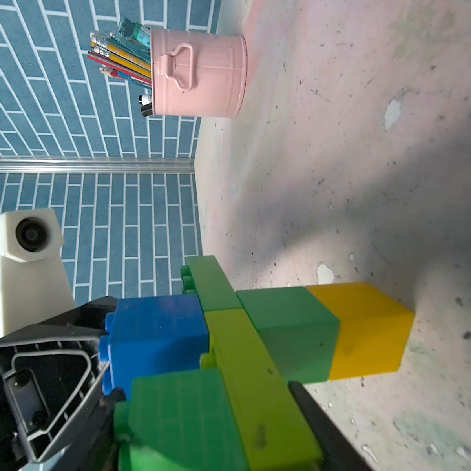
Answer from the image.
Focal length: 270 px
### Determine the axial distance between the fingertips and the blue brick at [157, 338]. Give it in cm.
1.2 cm

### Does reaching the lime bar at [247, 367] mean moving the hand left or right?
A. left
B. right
B

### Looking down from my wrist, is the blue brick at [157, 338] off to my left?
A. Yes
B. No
A

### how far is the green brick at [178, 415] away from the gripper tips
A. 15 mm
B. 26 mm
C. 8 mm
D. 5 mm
B

